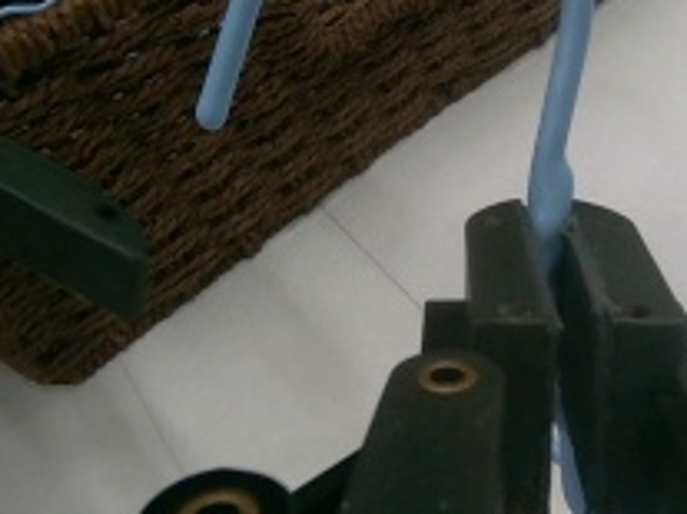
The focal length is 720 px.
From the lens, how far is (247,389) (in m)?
0.252

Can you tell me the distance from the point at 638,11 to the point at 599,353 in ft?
0.897

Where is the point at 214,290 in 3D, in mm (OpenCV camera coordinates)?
(-47, 12, 283)

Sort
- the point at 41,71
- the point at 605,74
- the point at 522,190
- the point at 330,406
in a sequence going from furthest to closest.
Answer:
the point at 605,74 → the point at 522,190 → the point at 330,406 → the point at 41,71

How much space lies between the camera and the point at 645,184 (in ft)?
0.800

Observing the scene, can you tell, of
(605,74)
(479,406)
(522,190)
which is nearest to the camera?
(479,406)

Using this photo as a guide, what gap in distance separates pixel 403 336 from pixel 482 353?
16.7cm

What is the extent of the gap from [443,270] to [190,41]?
11.0 cm

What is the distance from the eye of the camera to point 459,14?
27.5cm

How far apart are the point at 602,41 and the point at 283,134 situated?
14.2cm

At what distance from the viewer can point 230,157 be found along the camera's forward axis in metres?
0.261

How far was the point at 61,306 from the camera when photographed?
0.256 metres

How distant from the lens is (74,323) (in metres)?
0.264

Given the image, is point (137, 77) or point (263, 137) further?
point (263, 137)

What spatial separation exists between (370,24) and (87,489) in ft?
0.585

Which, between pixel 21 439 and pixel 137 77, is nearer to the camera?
pixel 137 77

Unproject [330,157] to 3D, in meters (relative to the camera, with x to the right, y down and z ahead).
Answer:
(-0.004, -0.038, 0.279)

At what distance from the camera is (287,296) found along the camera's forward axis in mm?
269

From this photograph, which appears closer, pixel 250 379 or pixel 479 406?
pixel 479 406

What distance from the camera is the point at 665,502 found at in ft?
0.234

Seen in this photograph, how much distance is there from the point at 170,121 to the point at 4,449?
12.9 cm

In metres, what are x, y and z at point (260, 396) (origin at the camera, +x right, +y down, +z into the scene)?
(-0.026, 0.046, 0.249)

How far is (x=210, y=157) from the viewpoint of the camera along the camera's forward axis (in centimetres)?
25.6
